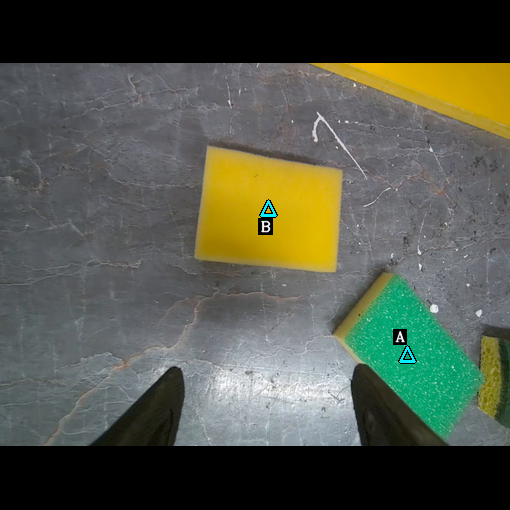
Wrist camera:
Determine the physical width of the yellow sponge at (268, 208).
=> about 9.7 cm
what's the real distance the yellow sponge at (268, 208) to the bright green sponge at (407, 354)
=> about 15.3 cm
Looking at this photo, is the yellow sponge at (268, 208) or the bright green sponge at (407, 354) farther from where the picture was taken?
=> the bright green sponge
